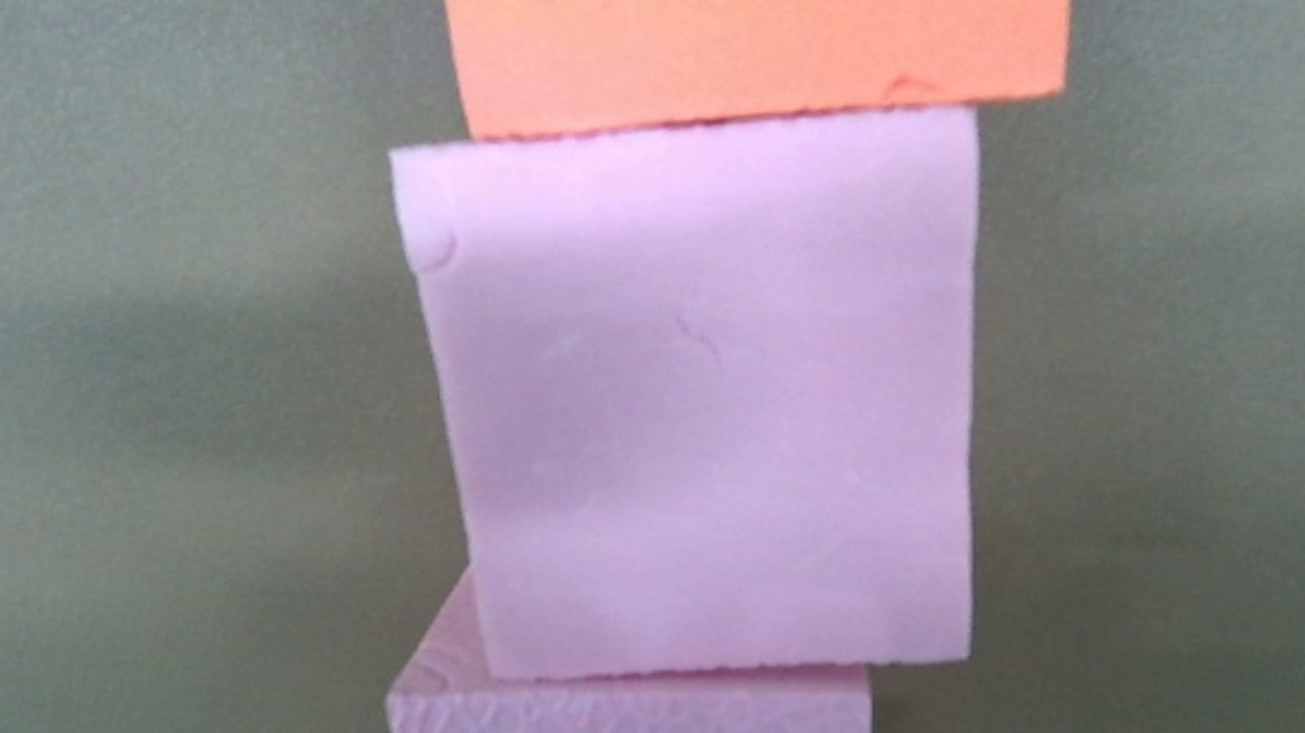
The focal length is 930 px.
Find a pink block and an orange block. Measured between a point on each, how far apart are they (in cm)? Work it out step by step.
Pink block: at (698, 392), depth ≈ 9.1 cm
Orange block: at (746, 10), depth ≈ 8.0 cm
Offset across the image ≈ 3.2 cm
Depth offset = 9.1 − 8.0 = 1.1 cm
Straight-line distance = √(offset across the image² + depth offset²) = √(3.2² + 1.1²) = 3.4 cm
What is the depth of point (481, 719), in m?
0.11
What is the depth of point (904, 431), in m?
0.09
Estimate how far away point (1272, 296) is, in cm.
15.0
